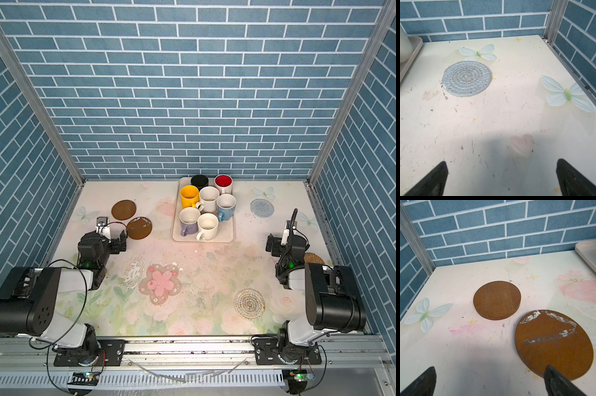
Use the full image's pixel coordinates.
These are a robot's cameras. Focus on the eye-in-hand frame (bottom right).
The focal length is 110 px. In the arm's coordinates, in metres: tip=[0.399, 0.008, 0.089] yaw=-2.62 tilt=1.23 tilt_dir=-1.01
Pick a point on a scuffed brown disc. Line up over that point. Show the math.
Scuffed brown disc: pixel (554, 344)
Going straight down, the gripper lands at: (495, 389)
Error right in the image ≈ 0.096 m
Error up in the image ≈ 0.050 m
Image right, in the arm's axes = (cos(yaw), sin(yaw)) = (cos(-2.62), sin(-2.62)) = (-0.867, -0.498)
Image up, in the arm's axes = (-sin(yaw), cos(yaw)) = (0.498, -0.867)
Move = error right · image right + error up · image up = 0.096 · (-0.867, -0.498) + 0.050 · (0.498, -0.867) = (-0.058, -0.091) m
Target = tip + move = (0.399, 0.008) + (-0.058, -0.091) = (0.341, -0.083) m
Distance to move = √((-0.058)² + (-0.091)²) = 0.108 m
Already lined up (within 0.02 m)? 0.108 ≥ 0.02, so no
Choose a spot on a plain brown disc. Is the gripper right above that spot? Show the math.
Plain brown disc: pixel (497, 300)
Going straight down, the gripper lands at: (495, 389)
Error right in the image ≈ 0.012 m
Error up in the image ≈ 0.156 m
Image right, in the arm's axes = (cos(yaw), sin(yaw)) = (cos(-2.62), sin(-2.62)) = (-0.867, -0.498)
Image up, in the arm's axes = (-sin(yaw), cos(yaw)) = (0.498, -0.867)
Move = error right · image right + error up · image up = 0.012 · (-0.867, -0.498) + 0.156 · (0.498, -0.867) = (0.067, -0.141) m
Target = tip + move = (0.399, 0.008) + (0.067, -0.141) = (0.466, -0.133) m
Distance to move = √(0.067² + (-0.141)²) = 0.156 m
Lined up (within 0.02 m)? 0.156 ≥ 0.02, so no
